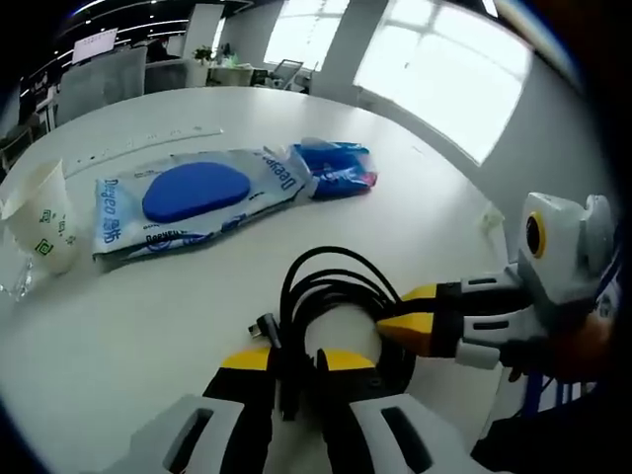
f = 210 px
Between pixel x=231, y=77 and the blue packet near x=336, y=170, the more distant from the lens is pixel x=231, y=77.
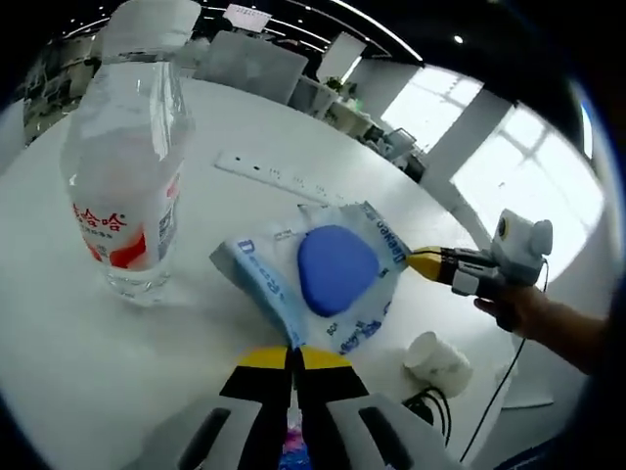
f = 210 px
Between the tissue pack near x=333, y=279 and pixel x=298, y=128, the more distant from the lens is pixel x=298, y=128.
